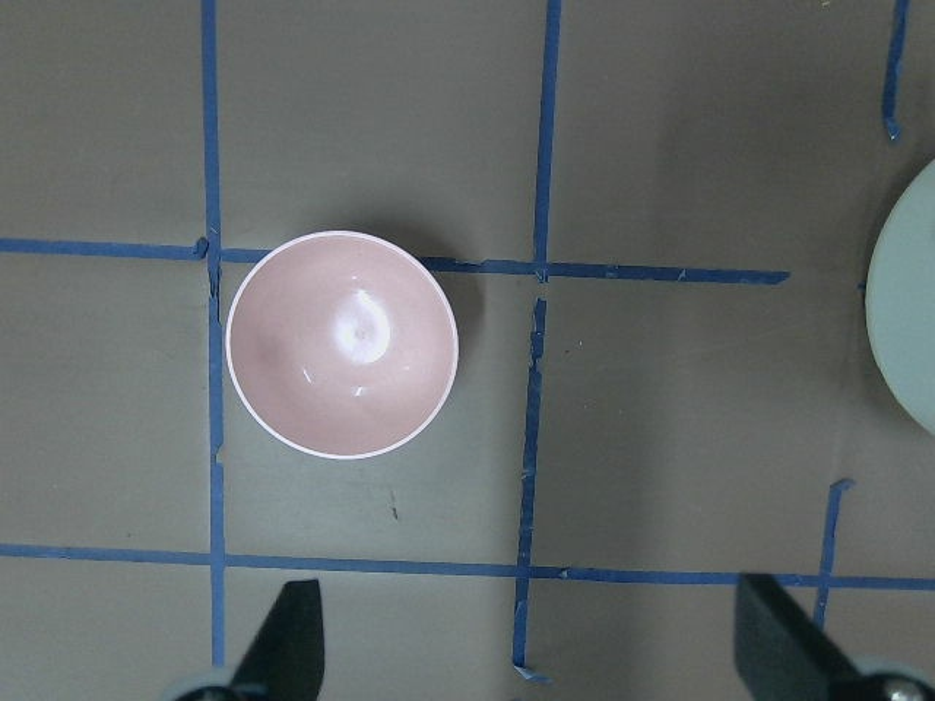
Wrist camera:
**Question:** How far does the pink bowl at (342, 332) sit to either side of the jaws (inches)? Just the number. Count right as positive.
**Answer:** -4.2

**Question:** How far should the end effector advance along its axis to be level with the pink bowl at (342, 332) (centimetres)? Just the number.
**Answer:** 34.1

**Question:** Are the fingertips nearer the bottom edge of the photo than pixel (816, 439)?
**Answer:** yes

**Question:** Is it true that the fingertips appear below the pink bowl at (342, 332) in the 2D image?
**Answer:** yes

